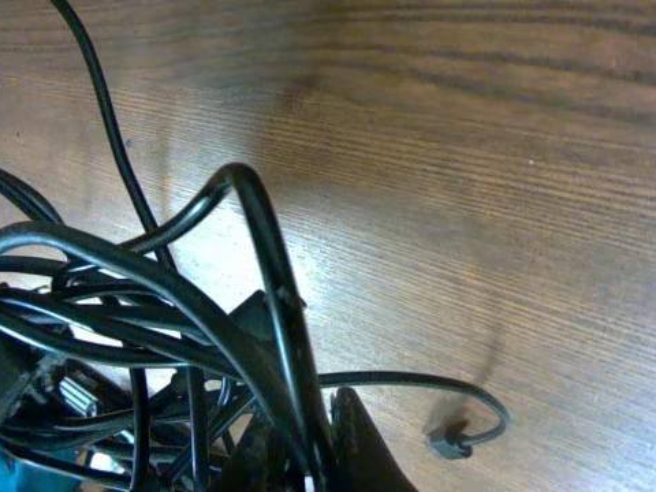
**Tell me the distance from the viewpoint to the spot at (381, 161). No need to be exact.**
roughly 17 cm

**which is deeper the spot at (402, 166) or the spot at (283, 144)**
the spot at (283, 144)

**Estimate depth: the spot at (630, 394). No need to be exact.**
roughly 16 cm

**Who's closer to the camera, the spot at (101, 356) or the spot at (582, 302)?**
the spot at (101, 356)

